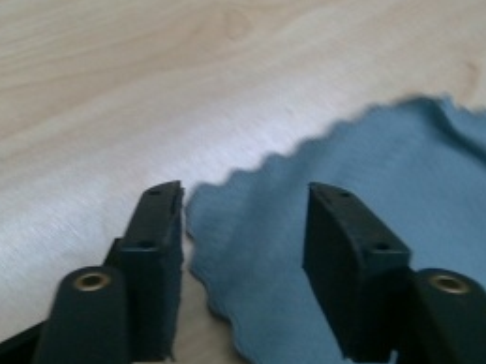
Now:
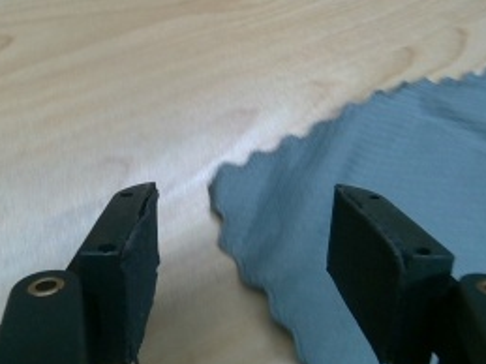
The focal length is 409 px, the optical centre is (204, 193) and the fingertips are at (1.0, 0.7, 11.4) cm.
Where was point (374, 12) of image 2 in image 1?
[371, 50]
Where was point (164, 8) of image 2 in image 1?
[131, 66]
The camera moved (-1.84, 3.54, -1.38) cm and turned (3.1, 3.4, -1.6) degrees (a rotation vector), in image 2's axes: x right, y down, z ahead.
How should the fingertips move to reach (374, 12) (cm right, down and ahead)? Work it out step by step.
Same point in image 1: (371, 50)
Lens distortion: small
Corrected for the turn = (371, 50) rotated by (-3.1, -3.4, 1.6) degrees = (344, 81)
Parallax in y = 81 - 12 = 69 px
Pixels from centre = 81 - 193 = -112 px
Depth = (focal length * move down - pixels from centre * move ahead) / parallax = (409 * 3.54 - (-112) * (-1.38)) / 69 = (1447.86 - 154.56) / 69 = 1293.3 / 69 = 18.7 cm
Right of the camera = (x - centre x) * depth / focal length = (374 - 204) * 18.7 / 409 = 7.8 cm
Down from the camera = (y - centre y) * depth / focal length = (12 - 193) * 18.7 / 409 = -8.3 cm
Offset = (right, down, depth) - fingertips = (7.8, -8.3, 18.7) - (1.0, 0.7, 11.4) = (6.8, -9.0, 7.3) cm
Between the fingers? no
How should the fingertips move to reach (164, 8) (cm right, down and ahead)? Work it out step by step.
Same point in image 1: (131, 66)
Lens distortion: small
Corrected for the turn = (131, 66) rotated by (-3.1, -3.4, 1.6) degrees = (110, 86)
Parallax in y = 86 - 8 = 78 px
Pixels from centre = 86 - 193 = -107 px
Depth = (focal length * move down - pixels from centre * move ahead) / parallax = (409 * 3.54 - (-107) * (-1.38)) / 78 = (1447.86 - 147.66) / 78 = 1300.2 / 78 = 16.7 cm
Right of the camera = (x - centre x) * depth / focal length = (164 - 204) * 16.7 / 409 = -1.6 cm
Down from the camera = (y - centre y) * depth / focal length = (8 - 193) * 16.7 / 409 = -7.6 cm
Offset = (right, down, depth) - fingertips = (-1.6, -7.6, 16.7) - (1.0, 0.7, 11.4) = (-2.6, -8.3, 5.3) cm
Between the fingers? no
